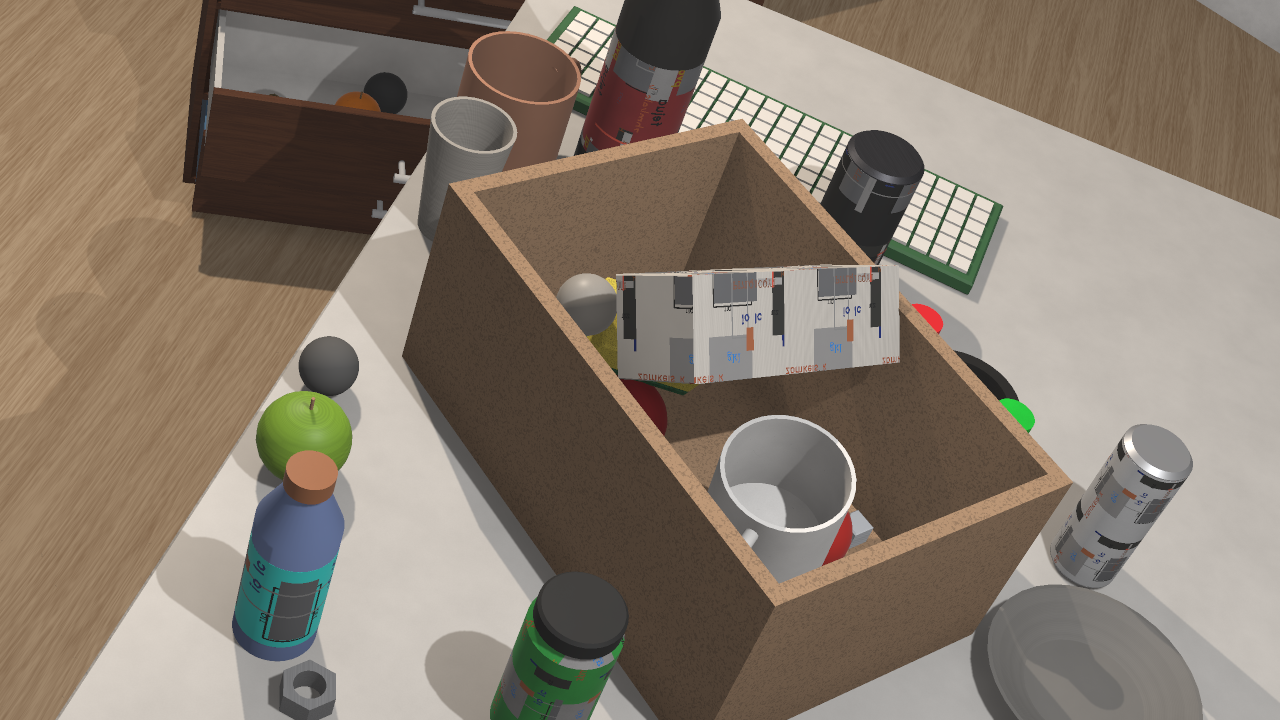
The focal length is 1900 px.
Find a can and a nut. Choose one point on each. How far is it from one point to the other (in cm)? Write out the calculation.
Can: at (1121, 505), depth: about 136.1 cm
Nut: at (313, 680), depth: about 117.1 cm
Gap across the image: about 55.5 cm
Depth gap = 136.1 - 117.1 = 19.0 cm
Total distance = sqrt(gap across the image^2 + depth gap^2) = sqrt(55.5^2 + 19.0^2) = 58.7 cm
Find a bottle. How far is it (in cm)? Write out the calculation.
Position in the image: (290, 561)
Edge pixels: (248, 545), (334, 566)
Size in the image = sqrt((334 - 248)^2 + (566 - 545)^2) = 89 px
Physical size: about 5.2 cm
Depth = focal length * physical size / size in the image = 1900 * 5.2 / 89 = 111.0 cm
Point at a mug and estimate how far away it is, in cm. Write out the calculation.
Position in the image: (785, 491)
Edge pixels: (741, 425), (832, 542)
Size in the image = sqrt((832 - 741)^2 + (542 - 425)^2) = 148 px
Physical size: about 9.8 cm
Depth = focal length * physical size / size in the image = 1900 * 9.8 / 148 = 125.8 cm
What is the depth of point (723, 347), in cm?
119.5
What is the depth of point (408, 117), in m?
2.271
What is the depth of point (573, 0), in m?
1.778
